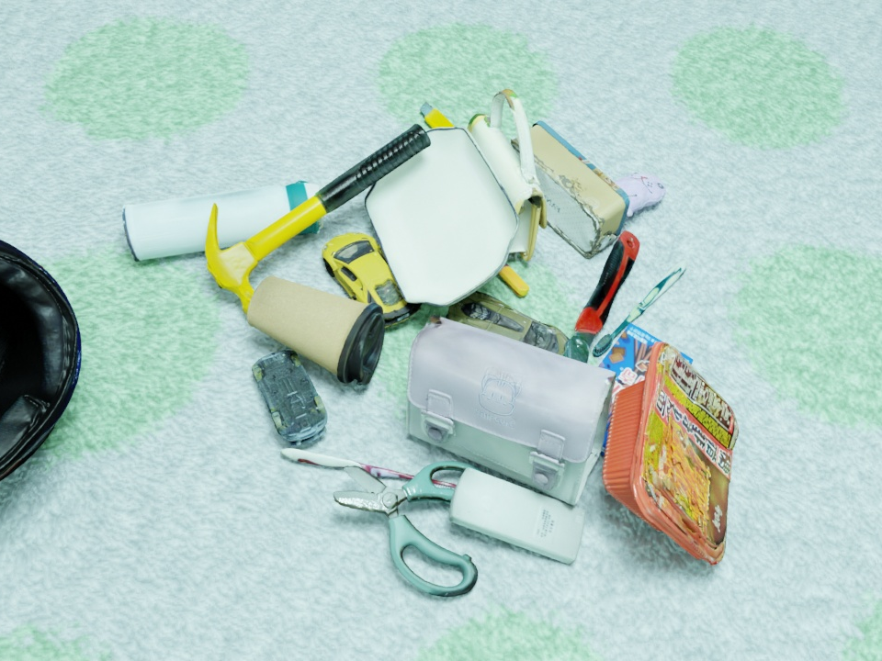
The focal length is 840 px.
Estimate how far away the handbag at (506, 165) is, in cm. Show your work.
Opposite edges: (480, 113), (529, 260)
Actual size across the view ~ 18.4 cm
Apparent size = sqrt((529 - 480)**2 + (260 - 113)**2) = 155 px
Distance from the camera = focal length * actual size / apparent size = 840 * 18.4 / 155 = 99.7 cm
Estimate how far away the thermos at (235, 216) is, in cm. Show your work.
Opposite edges: (123, 214), (320, 187)
Actual size across the view ~ 23.7 cm
Apparent size = sqrt((320 - 123)**2 + (214 - 187)**2) = 199 px
Distance from the camera = focal length * actual size / apparent size = 840 * 23.7 / 199 = 100.0 cm
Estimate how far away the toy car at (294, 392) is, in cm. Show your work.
Opposite edges: (272, 352), (311, 443)
Actual size across the view ~ 10.5 cm
Apparent size = sqrt((311 - 272)**2 + (443 - 352)**2) = 99 px
Distance from the camera = focal length * actual size / apparent size = 840 * 10.5 / 99 = 89.1 cm
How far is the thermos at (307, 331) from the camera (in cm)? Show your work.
Opposite edges: (246, 312), (381, 350)
Actual size across the view ~ 15.1 cm
Apparent size = sqrt((381 - 246)**2 + (350 - 312)**2) = 140 px
Distance from the camera = focal length * actual size / apparent size = 840 * 15.1 / 140 = 90.6 cm
